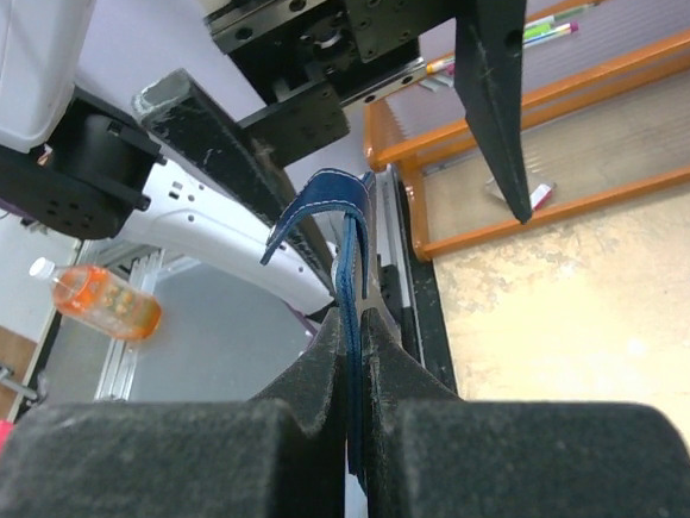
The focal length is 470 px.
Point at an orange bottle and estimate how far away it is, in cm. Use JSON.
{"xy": [91, 294], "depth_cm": 71.9}
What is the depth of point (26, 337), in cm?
255.3
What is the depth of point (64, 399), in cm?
229.1
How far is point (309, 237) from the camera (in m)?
0.194
